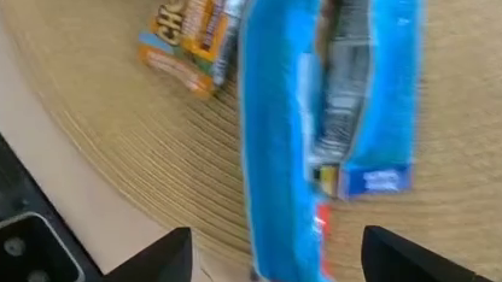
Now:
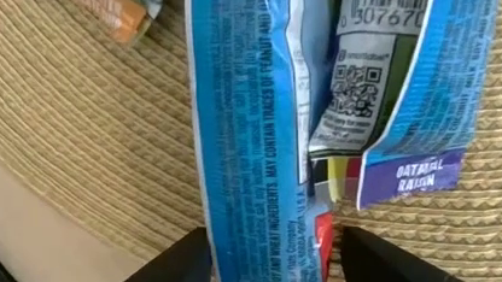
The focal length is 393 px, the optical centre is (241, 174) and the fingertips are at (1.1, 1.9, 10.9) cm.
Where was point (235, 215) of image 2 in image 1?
[266, 203]
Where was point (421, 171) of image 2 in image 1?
[381, 175]
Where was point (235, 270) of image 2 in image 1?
[265, 243]
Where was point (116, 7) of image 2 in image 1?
[194, 78]
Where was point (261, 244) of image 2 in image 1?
[282, 223]
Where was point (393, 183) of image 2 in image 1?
[363, 183]
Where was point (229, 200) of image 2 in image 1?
[263, 194]
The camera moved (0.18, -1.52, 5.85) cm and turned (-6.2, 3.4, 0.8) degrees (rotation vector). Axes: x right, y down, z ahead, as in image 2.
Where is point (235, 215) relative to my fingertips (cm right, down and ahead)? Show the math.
Same point in image 1: (266, 203)
Lens distortion: small
Without the rotation = (266, 203) rotated by (6.2, -3.4, -0.8) degrees = (243, 160)
Parallax in y = 160 − 215 = -55 px
Pixels from centre = 160 − 174 = -14 px
Depth = (focal length × move down − pixels from centre × move ahead) / parallax = (393 × (-1.52) − (-14) × 5.85) / (-55) = (-597.36 − (-81.9)) / (-55) = -515.46 / (-55) = 9.4 cm
Right of the camera = (x − centre x) × depth / focal length = (235 − 241) × 9.4 / 393 = -0.1 cm
Down from the camera = (y − centre y) × depth / focal length = (215 − 174) × 9.4 / 393 = 1.0 cm
From the fingertips = (right, down, depth) − fingertips = (-0.1, 1.0, 9.4) − (1.1, 1.9, 10.9) = (-1.2, -0.9, -1.5) cm
Between the fingers? maybe
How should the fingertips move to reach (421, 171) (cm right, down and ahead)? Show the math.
Same point in image 1: (381, 175)
Lens distortion: small
Without the rotation = (381, 175) rotated by (6.2, -3.4, -0.8) degrees = (356, 131)
Parallax in x = 356 − 421 = -65 px
Pixels from centre = 356 − 241 = 115 px
Depth = (focal length × move right − pixels from centre × move ahead) / parallax = (393 × 0.18 − 115 × 5.85) / (-65) = (70.74 − 672.75) / (-65) = -602.01 / (-65) = 9.3 cm
Right of the camera = (x − centre x) × depth / focal length = (421 − 241) × 9.3 / 393 = 4.3 cm
Down from the camera = (y − centre y) × depth / focal length = (171 − 174) × 9.3 / 393 = -0.1 cm
From the fingertips = (right, down, depth) − fingertips = (4.3, -0.1, 9.3) − (1.1, 1.9, 10.9) = (3.2, -2.0, -1.6) cm
Between the fingers? no
